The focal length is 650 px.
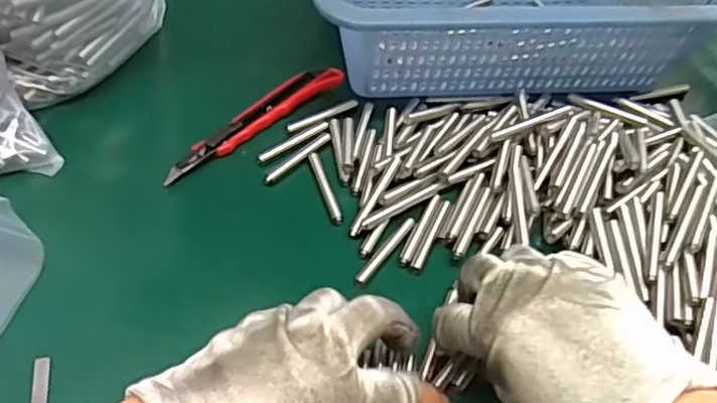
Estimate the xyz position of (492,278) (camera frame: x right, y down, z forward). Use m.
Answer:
(0.062, 0.036, 0.298)

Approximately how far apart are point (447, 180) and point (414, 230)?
0.04m

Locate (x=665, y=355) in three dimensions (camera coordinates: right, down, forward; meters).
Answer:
(0.124, 0.062, 0.262)

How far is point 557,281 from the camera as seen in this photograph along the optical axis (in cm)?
28.6

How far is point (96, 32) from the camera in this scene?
43.7cm

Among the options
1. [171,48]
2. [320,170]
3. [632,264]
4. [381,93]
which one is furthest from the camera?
[171,48]

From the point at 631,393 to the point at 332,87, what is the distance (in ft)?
1.02

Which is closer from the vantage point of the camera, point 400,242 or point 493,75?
point 400,242

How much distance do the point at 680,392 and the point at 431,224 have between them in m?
0.19

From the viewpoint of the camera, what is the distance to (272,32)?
88.7 cm

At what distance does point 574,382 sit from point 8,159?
0.36 m

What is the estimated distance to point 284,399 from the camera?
25.2cm

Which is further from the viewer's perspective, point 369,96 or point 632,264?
point 369,96

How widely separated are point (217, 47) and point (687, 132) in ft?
2.01

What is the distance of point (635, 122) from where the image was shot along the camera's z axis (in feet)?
1.55

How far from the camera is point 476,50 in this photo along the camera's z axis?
477mm

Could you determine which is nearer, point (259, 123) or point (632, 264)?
point (632, 264)

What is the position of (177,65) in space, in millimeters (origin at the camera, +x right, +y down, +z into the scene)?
(-237, -178, 848)

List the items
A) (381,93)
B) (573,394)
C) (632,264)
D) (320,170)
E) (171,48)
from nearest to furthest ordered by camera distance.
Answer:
(573,394) < (632,264) < (320,170) < (381,93) < (171,48)

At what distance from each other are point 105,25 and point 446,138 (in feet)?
0.80

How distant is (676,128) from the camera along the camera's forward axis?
0.45 meters

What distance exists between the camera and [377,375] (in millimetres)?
281

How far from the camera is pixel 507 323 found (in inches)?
10.80
